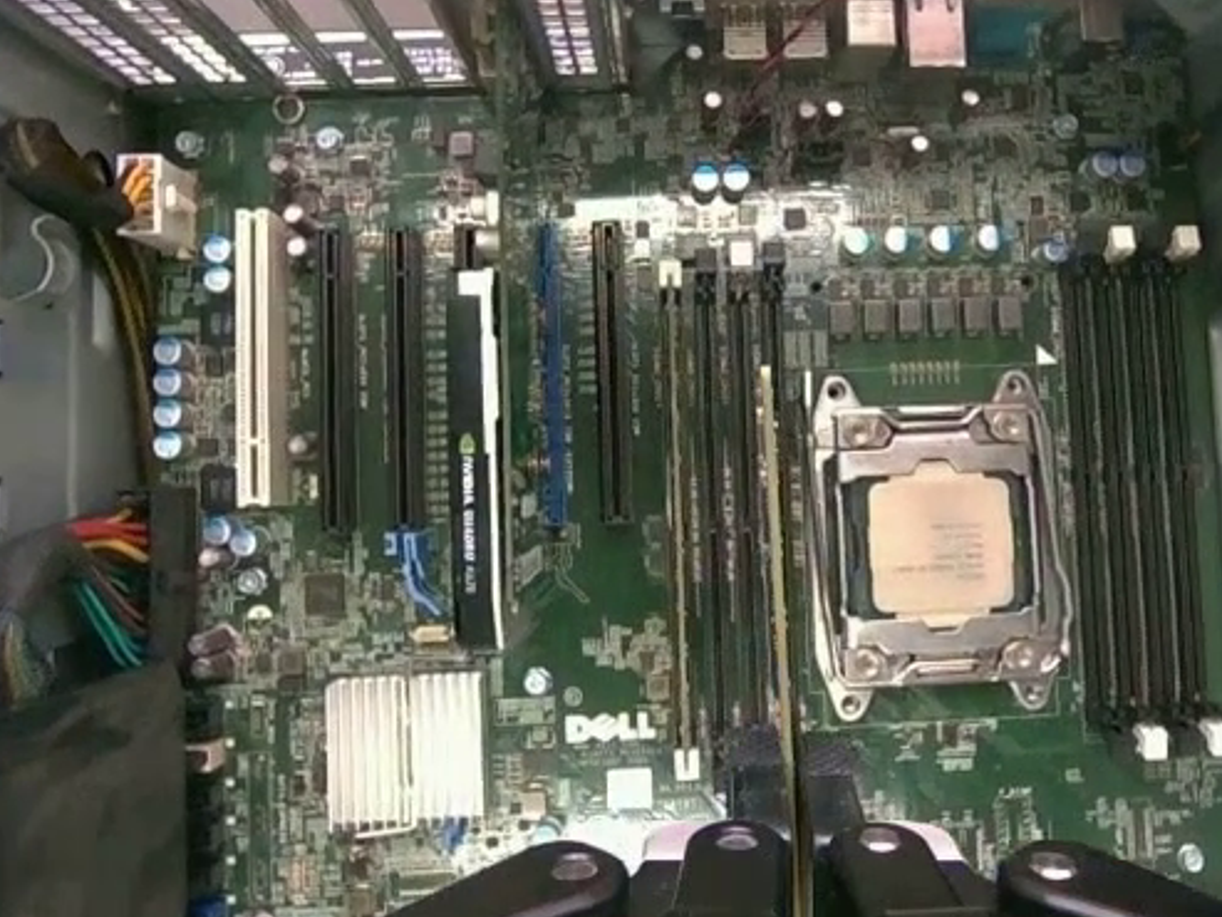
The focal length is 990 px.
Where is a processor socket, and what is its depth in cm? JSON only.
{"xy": [938, 546], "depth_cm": 29.2}
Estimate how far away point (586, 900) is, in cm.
10.0
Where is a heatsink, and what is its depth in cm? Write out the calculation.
Pixel: (405, 749)
Opposite edges: (401, 670), (409, 826)
Size in the image = sqrt((409 - 401)^2 + (826 - 670)^2) = 156 px
Actual size: about 4.4 cm
Distance from the camera = focal length * actual size / size in the image = 990 * 4.4 / 156 = 27.9 cm
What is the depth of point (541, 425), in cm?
26.9
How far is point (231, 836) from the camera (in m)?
0.283
